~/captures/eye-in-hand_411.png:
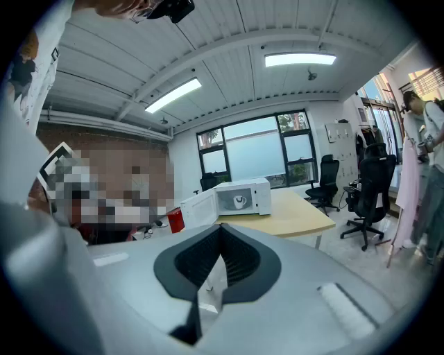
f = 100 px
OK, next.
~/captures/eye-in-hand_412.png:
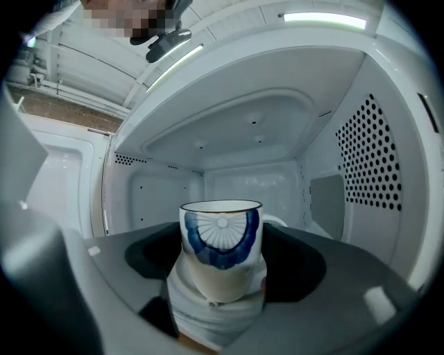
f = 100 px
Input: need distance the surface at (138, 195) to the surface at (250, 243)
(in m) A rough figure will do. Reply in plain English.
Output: The distance is about 0.2 m.
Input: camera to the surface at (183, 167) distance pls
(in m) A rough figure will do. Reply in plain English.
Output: Roughly 0.3 m from the viewpoint.
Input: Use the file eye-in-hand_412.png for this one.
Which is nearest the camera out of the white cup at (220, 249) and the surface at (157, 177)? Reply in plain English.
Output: The white cup at (220, 249) sits closer.
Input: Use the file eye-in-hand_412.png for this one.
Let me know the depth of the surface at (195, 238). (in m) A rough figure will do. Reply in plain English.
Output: Its depth is about 0.1 m.
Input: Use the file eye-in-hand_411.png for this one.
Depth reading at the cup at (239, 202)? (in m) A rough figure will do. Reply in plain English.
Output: 0.8 m from the camera.
